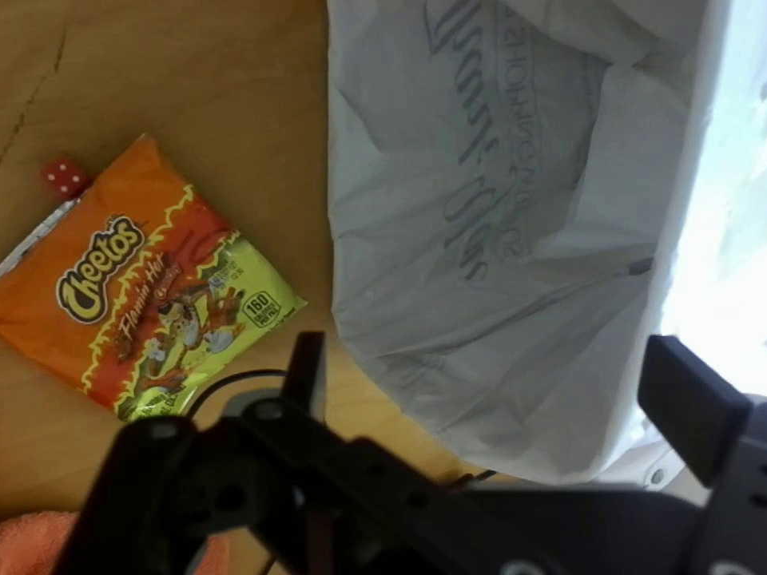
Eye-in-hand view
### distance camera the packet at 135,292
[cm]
30.0 centimetres, roughly.

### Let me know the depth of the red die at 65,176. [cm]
27.5 centimetres.

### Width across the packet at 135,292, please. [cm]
11.3 centimetres or so.

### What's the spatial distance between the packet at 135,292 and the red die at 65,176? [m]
They're about 0.064 metres apart.

